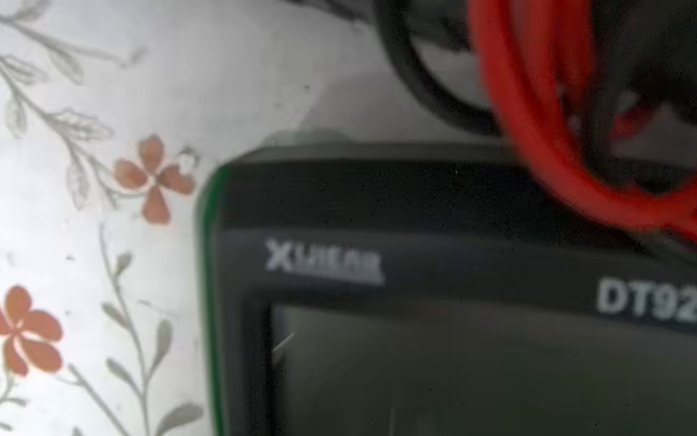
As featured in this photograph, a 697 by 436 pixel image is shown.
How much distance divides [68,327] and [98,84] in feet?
0.155

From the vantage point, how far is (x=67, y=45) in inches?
4.56

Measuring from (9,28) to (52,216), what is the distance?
0.032 metres

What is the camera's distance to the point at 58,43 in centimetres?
11.6

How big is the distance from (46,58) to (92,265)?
0.036 m

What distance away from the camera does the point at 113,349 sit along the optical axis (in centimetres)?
13.0

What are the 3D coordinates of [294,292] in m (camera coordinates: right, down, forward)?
(-0.006, 0.009, 0.077)

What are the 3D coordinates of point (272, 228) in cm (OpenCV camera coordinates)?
(-0.8, 0.1, 7.6)

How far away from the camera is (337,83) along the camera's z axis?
9.7cm

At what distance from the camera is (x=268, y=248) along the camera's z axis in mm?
77

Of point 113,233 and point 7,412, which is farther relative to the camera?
point 7,412

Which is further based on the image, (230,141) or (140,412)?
(140,412)

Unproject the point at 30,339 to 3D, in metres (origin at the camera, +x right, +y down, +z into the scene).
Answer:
(-0.061, 0.023, 0.138)

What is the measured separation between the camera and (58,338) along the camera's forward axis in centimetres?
13.5

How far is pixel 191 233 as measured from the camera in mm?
116

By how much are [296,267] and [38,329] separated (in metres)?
0.082

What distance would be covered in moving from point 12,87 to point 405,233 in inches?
3.47

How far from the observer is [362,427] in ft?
0.256

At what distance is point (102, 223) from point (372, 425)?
0.231 ft

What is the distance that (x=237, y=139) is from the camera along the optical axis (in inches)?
4.23
